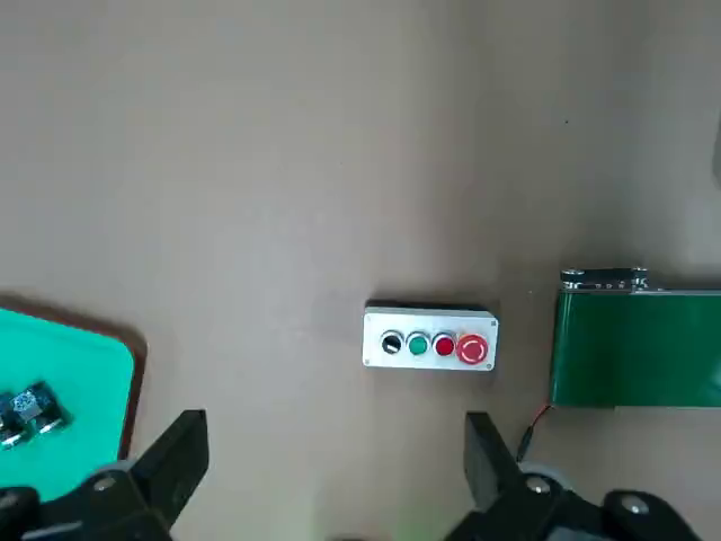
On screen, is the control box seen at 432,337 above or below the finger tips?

Above.

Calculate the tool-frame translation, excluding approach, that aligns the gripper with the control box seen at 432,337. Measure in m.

Right: 0.090 metres; down: 0.076 metres.

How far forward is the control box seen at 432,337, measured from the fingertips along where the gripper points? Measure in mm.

394 millimetres.

